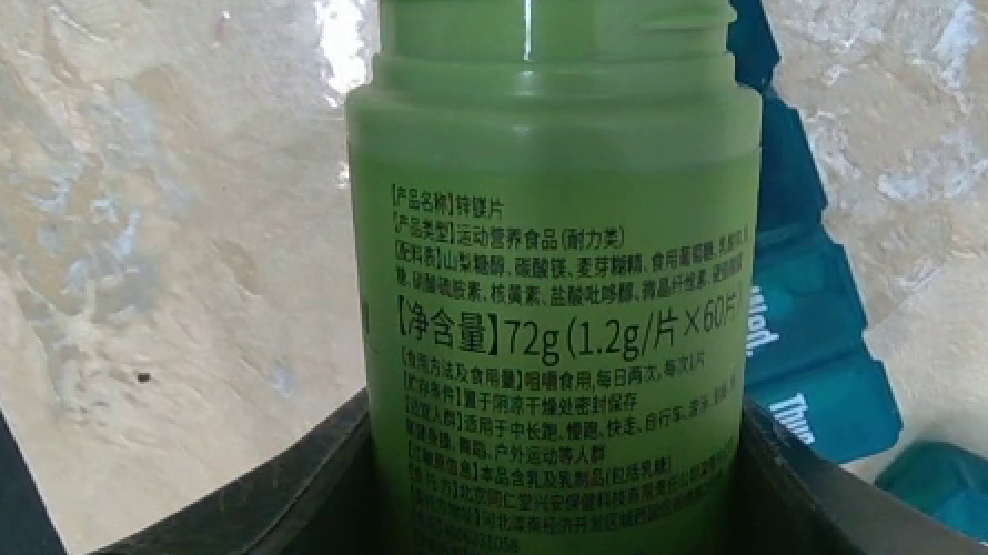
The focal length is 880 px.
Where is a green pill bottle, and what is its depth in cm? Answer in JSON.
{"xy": [556, 127], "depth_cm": 8.5}
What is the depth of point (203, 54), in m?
0.162
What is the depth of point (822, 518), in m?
0.089
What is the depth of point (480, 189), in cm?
8.8
